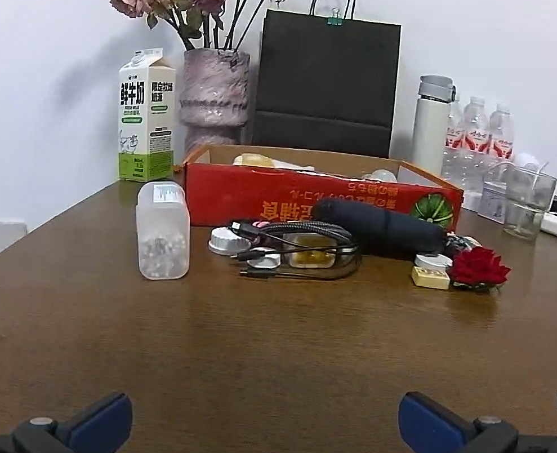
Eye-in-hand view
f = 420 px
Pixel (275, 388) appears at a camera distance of 21.4cm.
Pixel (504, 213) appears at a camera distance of 62.5cm.
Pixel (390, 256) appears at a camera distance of 43.0cm.
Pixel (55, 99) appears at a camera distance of 85.7cm.
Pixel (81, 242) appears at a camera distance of 40.6cm.
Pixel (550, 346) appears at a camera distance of 27.7cm.
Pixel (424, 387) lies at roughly 22.3cm from the camera.
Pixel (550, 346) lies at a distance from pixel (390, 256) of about 19.4cm.
